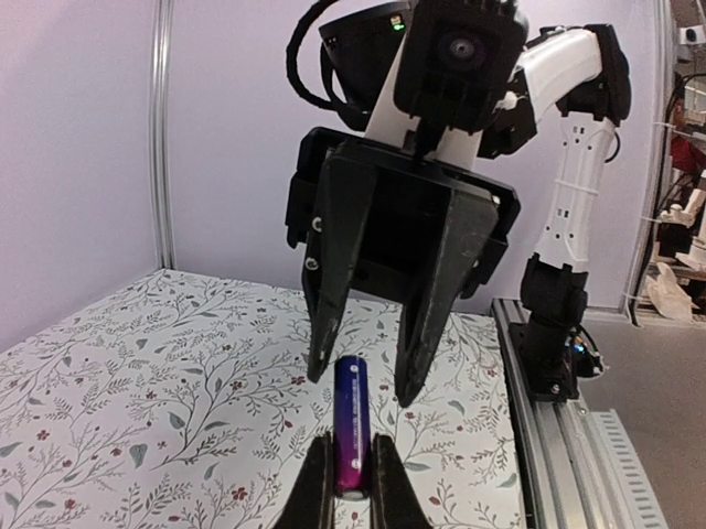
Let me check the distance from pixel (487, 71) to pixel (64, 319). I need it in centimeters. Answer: approx 73.7cm
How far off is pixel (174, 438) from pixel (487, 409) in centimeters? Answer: Roughly 34.3cm.
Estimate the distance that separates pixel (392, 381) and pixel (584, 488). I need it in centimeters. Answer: I'd say 25.8cm.
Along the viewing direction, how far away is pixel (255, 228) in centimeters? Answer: About 77.5cm from the camera.
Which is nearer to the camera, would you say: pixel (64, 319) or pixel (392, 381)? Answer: Pixel (392, 381), I think.
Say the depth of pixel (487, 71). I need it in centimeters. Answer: 9.9cm.
